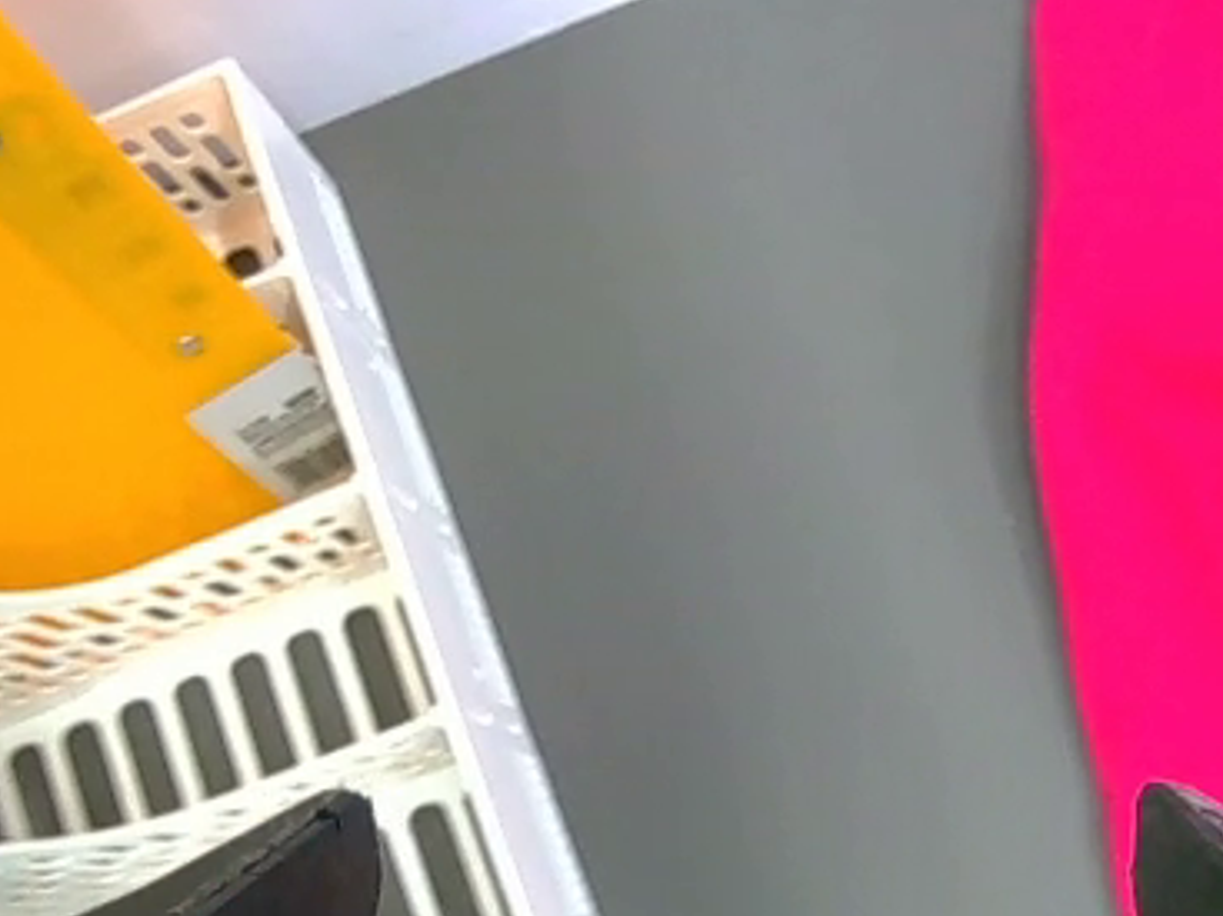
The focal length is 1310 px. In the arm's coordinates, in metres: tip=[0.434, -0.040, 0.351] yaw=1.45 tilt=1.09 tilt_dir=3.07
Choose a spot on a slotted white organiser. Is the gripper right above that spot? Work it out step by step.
Slotted white organiser: at (24, 751)
Spot straight below the gripper: (850, 896)
Error right in the picture ≈ -0.317 m
Error up in the picture ≈ 0.055 m
Picture right, in the arm's axes = (cos(yaw), sin(yaw)) = (cos(1.45), sin(1.45)) = (0.121, 0.993)
Picture up, in the arm's axes = (-sin(yaw), cos(yaw)) = (-0.993, 0.121)
Move = error right × picture right + error up × picture up = -0.317 × (0.121, 0.993) + 0.055 × (-0.993, 0.121) = (-0.093, -0.308) m
New position = tip + move = (0.434, -0.040) + (-0.093, -0.308) = (0.341, -0.348) m
Length of the move = √((-0.093)² + (-0.308)²) = 0.322 m
Lined up (within 0.02 m)? 0.322 ≥ 0.02, so no
